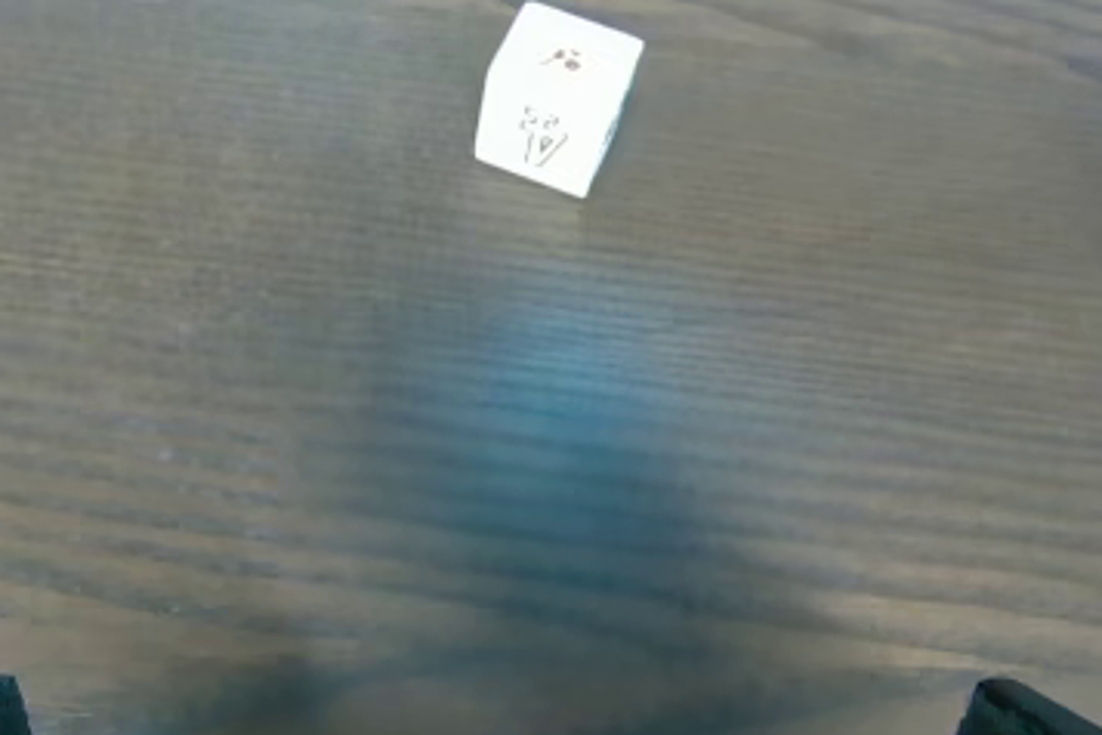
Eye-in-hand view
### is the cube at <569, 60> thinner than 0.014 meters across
no

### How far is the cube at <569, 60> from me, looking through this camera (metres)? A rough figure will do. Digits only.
0.23

